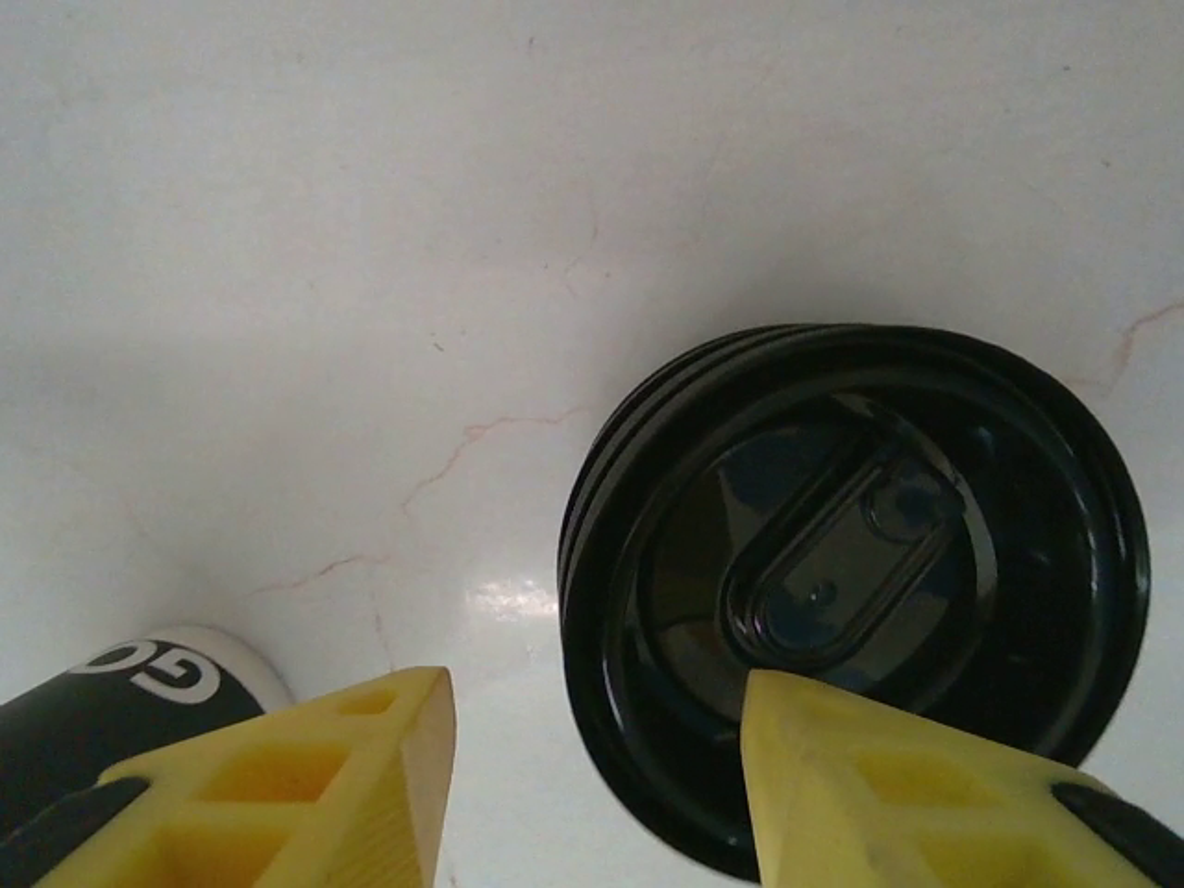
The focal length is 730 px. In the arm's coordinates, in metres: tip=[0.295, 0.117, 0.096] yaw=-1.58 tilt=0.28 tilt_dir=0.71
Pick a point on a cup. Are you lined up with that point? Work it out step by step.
Cup: at (113, 711)
Spot straight below the gripper: (614, 652)
Gap right in the picture ~ -0.124 m
Gap up in the picture ~ -0.048 m
Picture right, in the arm's axes = (cos(yaw), sin(yaw)) = (cos(-1.58), sin(-1.58)) = (-0.009, -1.000)
Picture up, in the arm's axes = (-sin(yaw), cos(yaw)) = (1.000, -0.009)
Move = gap right * picture right + gap up * picture up = -0.124 * (-0.009, -1.000) + (-0.048) * (1.000, -0.009) = (-0.047, 0.124) m
New position = tip + move = (0.295, 0.117) + (-0.047, 0.124) = (0.248, 0.241) m
Length of the move = sqrt((-0.047)**2 + 0.124**2) = 0.133 m
Lined up (within 0.02 m)? 0.133 >= 0.02, so no
